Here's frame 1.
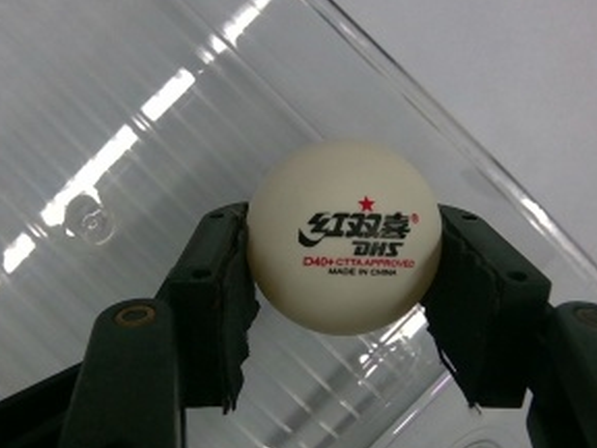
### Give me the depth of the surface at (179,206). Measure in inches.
About 6.2 inches.

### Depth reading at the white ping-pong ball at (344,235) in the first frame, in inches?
Maybe 3.3 inches.

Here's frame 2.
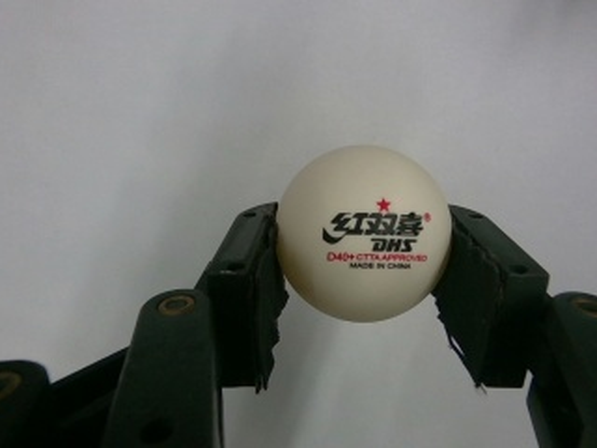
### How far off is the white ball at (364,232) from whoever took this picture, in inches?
Depth: 2.8 inches.

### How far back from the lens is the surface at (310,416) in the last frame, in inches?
7.2 inches.

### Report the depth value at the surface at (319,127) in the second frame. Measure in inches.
It's 7.9 inches away.

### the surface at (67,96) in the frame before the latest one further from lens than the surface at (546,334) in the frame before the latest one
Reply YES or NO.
YES

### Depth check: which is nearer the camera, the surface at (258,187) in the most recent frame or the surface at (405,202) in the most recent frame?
The surface at (405,202) in the most recent frame, I think.

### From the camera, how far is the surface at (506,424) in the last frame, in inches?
Roughly 7.0 inches from the viewpoint.

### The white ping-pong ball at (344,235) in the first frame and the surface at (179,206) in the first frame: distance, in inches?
It's about 3.5 inches.

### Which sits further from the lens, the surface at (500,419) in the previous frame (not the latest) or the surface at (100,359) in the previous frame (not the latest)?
The surface at (500,419) in the previous frame (not the latest) lies farther out.

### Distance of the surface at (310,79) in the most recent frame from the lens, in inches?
8.0 inches or so.

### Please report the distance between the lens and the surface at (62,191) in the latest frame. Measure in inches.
Its depth is about 8.1 inches.

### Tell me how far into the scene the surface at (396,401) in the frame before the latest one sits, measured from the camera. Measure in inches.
That's 6.3 inches.

